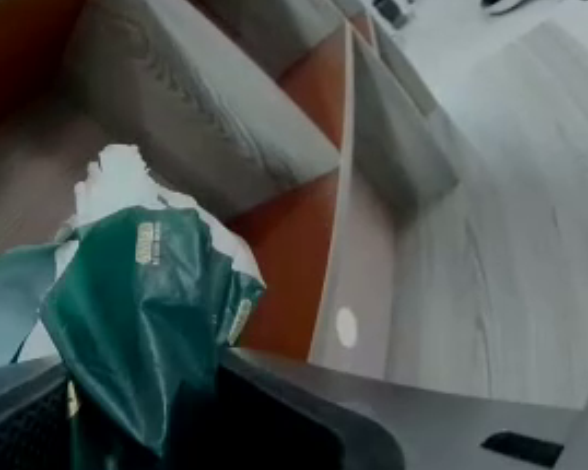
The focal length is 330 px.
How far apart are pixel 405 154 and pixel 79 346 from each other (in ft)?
1.94

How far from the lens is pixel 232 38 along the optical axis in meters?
0.44

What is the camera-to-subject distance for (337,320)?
0.42 m

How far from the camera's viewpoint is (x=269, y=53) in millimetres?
466

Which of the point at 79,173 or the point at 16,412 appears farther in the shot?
the point at 79,173

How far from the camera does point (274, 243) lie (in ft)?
0.77

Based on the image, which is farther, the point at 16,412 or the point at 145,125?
the point at 145,125

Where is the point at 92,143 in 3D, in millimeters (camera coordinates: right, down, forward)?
(-155, -74, 222)

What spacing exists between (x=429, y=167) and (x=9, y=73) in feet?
2.01

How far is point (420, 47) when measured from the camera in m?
2.48

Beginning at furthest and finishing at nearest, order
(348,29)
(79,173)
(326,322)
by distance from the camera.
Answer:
(348,29), (79,173), (326,322)

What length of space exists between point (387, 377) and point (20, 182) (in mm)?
510

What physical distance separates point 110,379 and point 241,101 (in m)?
0.18

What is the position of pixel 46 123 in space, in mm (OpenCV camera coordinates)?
(-181, -85, 192)

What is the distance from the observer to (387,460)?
54 mm

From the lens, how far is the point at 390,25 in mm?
2790

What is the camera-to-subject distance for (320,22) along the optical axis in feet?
1.40

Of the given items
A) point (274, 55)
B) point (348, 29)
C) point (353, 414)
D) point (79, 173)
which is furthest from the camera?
point (274, 55)

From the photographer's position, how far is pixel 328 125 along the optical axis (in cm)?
28.6

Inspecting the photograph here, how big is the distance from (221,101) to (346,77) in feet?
0.55

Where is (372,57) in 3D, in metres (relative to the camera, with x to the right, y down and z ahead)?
(0.126, -0.243, 0.463)

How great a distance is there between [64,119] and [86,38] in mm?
72
